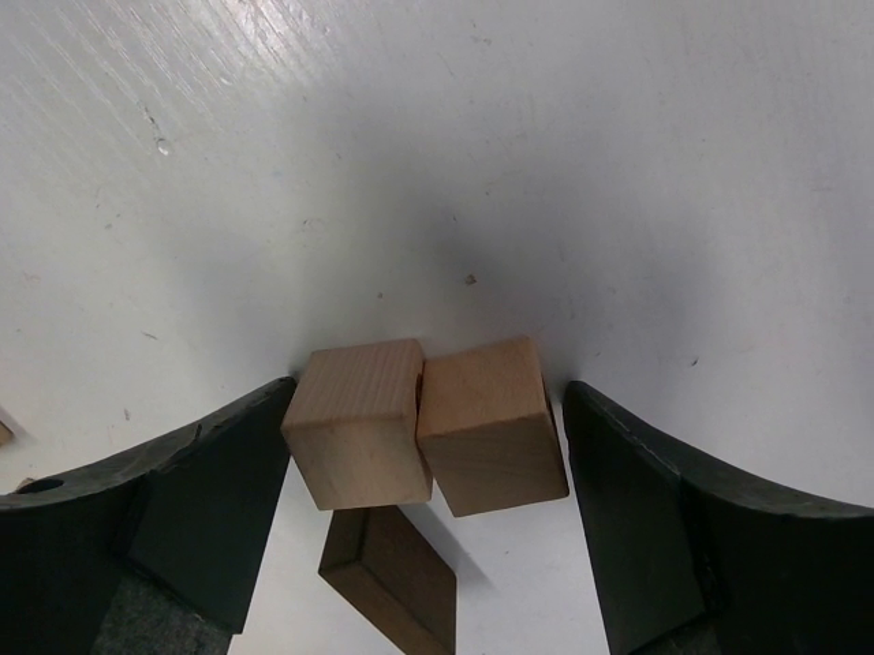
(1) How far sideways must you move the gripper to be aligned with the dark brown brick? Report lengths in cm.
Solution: 1.2cm left
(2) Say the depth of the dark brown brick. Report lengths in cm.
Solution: ~15.8cm
